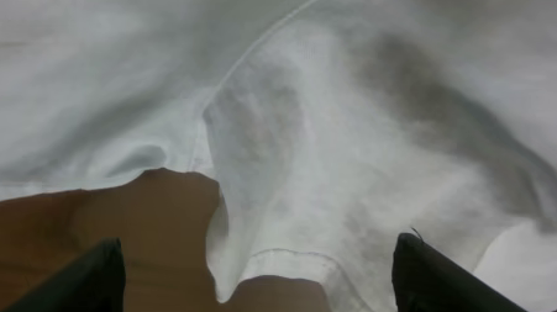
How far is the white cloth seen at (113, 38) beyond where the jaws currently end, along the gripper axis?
roughly 2.2 in
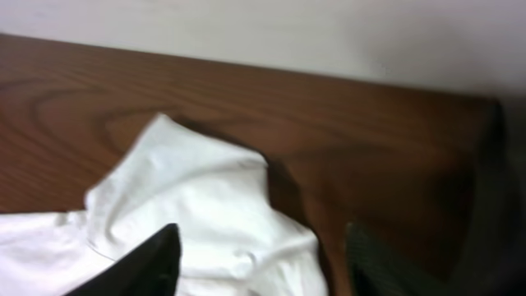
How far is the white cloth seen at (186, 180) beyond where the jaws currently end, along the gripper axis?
roughly 4.4 in
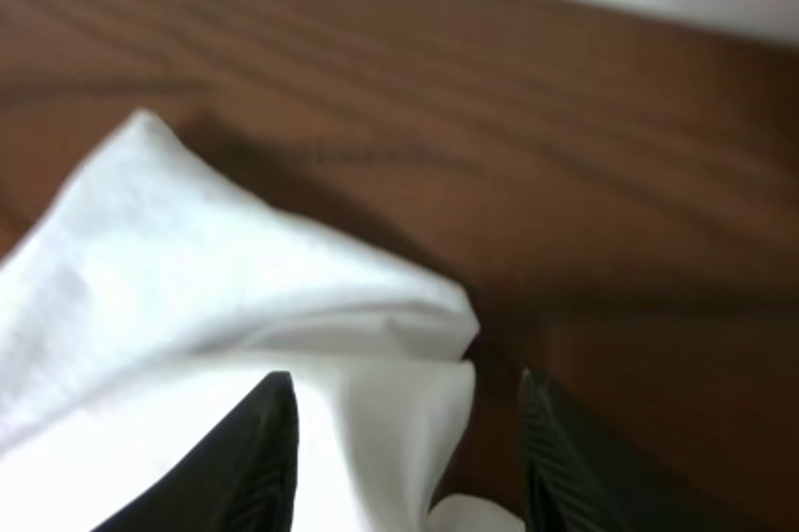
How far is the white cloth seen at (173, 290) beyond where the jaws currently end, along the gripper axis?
roughly 2.3 in
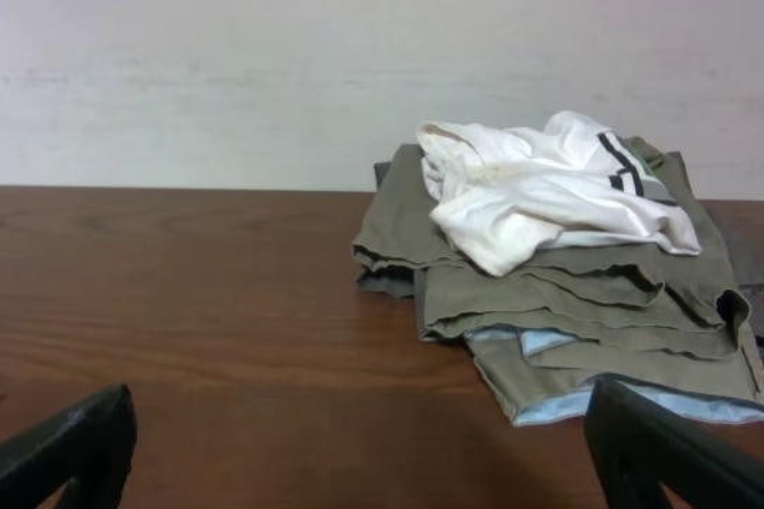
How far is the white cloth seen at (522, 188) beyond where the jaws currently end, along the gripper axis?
roughly 10.9 in
